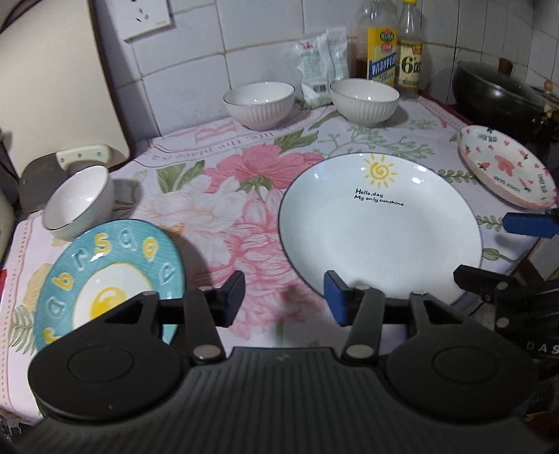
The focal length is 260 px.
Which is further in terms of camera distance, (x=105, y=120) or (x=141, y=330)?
(x=105, y=120)

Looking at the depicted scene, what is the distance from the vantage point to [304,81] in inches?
16.80

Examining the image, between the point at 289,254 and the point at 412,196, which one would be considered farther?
the point at 412,196

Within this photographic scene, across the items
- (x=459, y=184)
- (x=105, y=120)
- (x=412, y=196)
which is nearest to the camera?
(x=412, y=196)

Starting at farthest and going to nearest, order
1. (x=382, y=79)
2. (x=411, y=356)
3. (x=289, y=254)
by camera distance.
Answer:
1. (x=382, y=79)
2. (x=289, y=254)
3. (x=411, y=356)

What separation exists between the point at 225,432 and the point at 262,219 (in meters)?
0.249

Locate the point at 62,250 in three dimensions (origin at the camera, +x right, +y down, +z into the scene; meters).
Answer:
(-0.311, 0.050, 0.270)

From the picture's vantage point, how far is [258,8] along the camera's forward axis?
1.108 ft

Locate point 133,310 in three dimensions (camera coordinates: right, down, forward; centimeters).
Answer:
(-5.6, 3.6, 8.2)

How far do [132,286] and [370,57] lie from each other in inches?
20.39

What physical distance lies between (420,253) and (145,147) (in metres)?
0.452

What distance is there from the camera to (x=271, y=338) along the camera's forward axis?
19.2 cm

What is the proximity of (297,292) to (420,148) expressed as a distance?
11.61 inches

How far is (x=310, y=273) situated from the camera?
8.07 inches

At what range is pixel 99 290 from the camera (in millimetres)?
220

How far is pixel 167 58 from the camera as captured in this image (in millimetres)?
350

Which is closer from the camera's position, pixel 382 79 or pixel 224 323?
pixel 224 323

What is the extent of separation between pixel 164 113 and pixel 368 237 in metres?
0.403

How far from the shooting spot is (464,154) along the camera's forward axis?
0.306 m

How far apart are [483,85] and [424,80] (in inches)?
7.73

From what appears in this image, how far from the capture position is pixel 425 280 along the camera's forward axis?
0.202 metres

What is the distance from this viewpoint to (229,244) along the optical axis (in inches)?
10.22

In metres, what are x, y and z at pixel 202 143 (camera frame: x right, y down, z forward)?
(-0.129, -0.119, 0.404)
